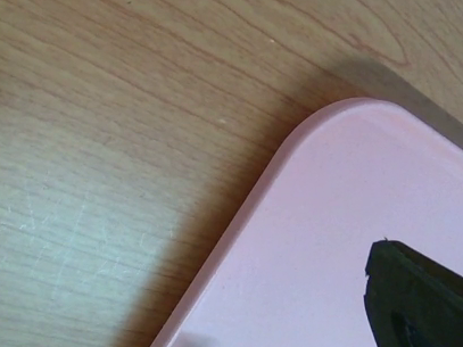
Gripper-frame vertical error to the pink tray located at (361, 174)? 2.8 centimetres down.
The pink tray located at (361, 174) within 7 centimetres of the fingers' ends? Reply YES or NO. NO.
